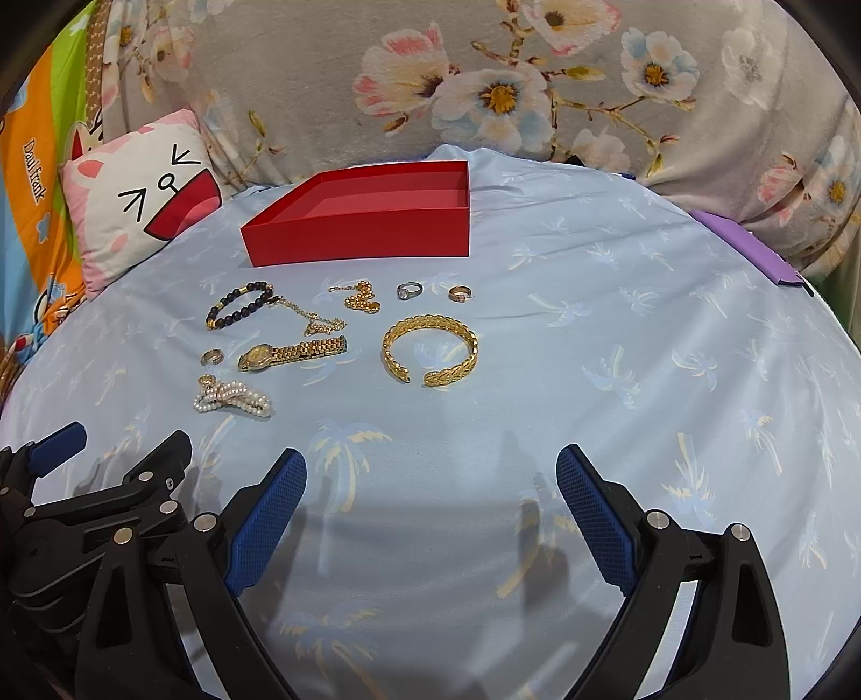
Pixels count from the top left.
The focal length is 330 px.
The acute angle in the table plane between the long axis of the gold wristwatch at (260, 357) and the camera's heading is 87 degrees.
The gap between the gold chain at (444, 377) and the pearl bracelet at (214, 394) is 7.3 centimetres.
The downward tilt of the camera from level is 41 degrees.
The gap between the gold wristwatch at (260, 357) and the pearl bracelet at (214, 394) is 2.0 centimetres.
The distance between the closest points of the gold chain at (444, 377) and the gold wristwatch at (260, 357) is 2.5 centimetres.
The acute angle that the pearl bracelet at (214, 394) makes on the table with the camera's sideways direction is 2 degrees.
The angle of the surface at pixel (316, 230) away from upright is 1 degree.
